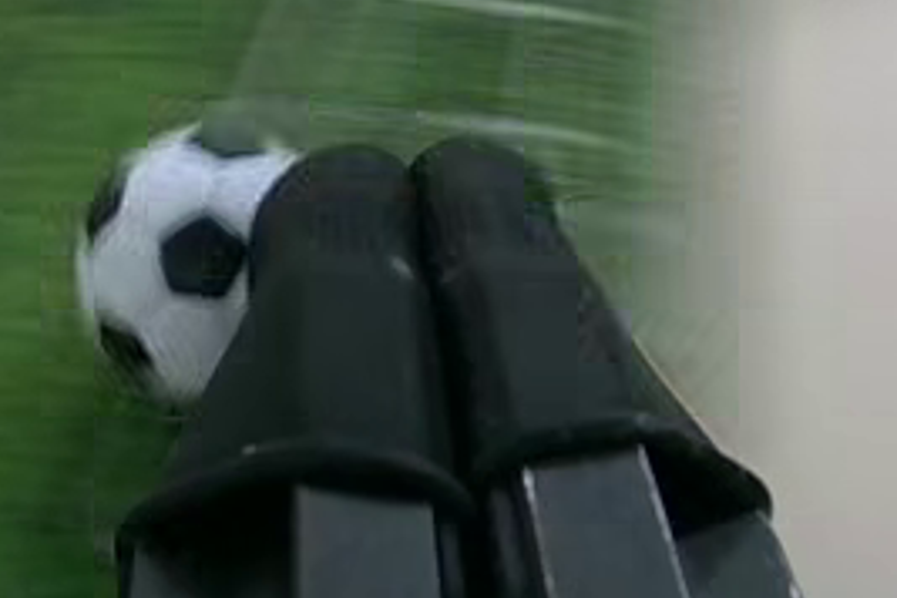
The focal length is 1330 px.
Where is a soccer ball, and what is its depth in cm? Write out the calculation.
Location: (162, 246)
Endpoints: (127, 378), (211, 122)
Span in the image = √((211 - 127)² + (378 - 122)²) = 269 px
Physical span ≈ 2.4 cm
Distance = focal length × physical span / span in the image = 1330 × 2.4 / 269 = 11.9 cm
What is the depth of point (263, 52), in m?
0.154
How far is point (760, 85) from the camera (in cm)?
15.1
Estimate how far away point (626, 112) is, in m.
0.147
